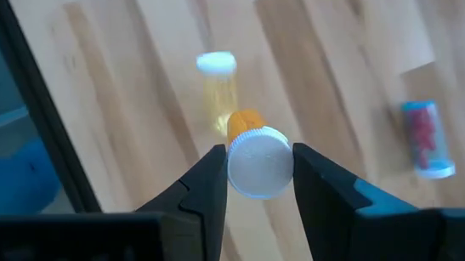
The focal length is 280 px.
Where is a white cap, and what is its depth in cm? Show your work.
Location: (261, 161)
Edges: (260, 128), (260, 198)
Apparent size = 198 - 128 = 70 px
True size ≈ 2.6 cm
Depth = focal length × true size / apparent size = 280 × 2.6 / 70 = 10.4 cm
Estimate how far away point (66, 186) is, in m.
0.233
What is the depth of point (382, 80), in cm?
23.7
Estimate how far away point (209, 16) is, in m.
0.227
